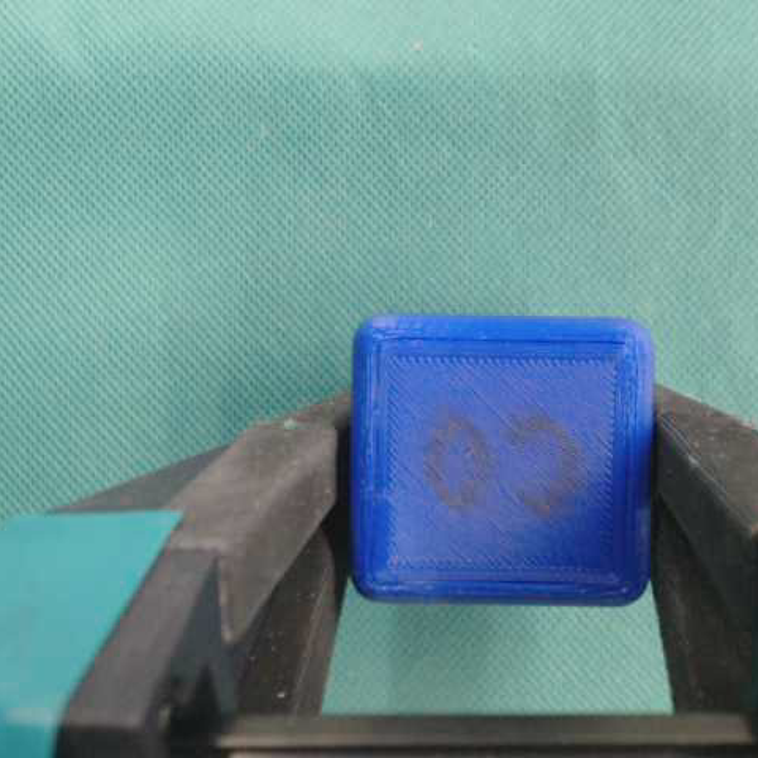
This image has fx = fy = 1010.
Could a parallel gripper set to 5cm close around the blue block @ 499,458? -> Yes
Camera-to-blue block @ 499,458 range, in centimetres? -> Close to 13.1cm.
